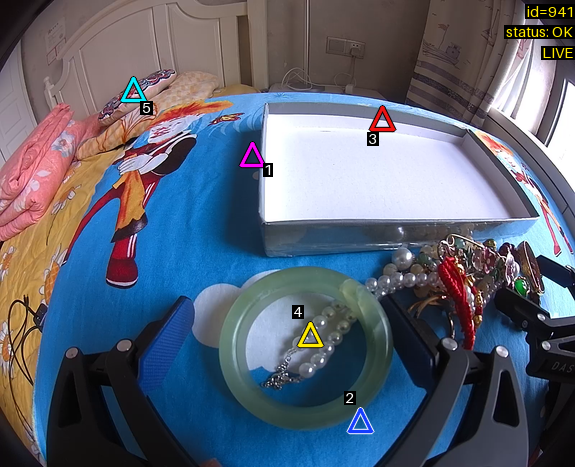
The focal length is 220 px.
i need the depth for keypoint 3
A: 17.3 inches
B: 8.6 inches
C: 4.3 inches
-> B
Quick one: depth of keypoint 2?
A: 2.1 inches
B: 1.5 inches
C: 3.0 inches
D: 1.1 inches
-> C
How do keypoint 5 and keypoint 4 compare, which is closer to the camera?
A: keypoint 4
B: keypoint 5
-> A
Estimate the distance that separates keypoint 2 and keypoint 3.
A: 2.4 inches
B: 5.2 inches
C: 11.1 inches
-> C
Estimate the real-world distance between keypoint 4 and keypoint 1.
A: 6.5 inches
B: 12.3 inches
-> A
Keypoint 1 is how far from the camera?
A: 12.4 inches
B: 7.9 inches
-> B
